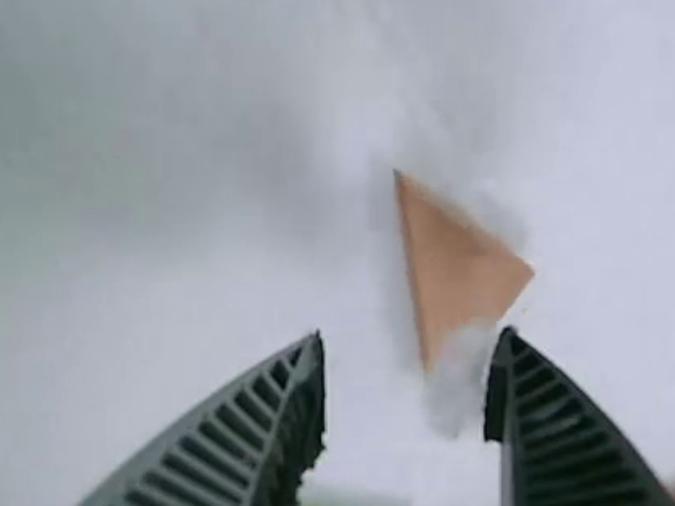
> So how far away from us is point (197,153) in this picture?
It's roughly 133 mm from the lens.
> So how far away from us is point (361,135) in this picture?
It's roughly 133 mm from the lens.
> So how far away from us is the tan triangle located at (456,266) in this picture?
It's roughly 140 mm from the lens.
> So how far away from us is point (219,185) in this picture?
It's roughly 135 mm from the lens.
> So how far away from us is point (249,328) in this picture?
It's roughly 143 mm from the lens.
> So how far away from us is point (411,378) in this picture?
It's roughly 149 mm from the lens.
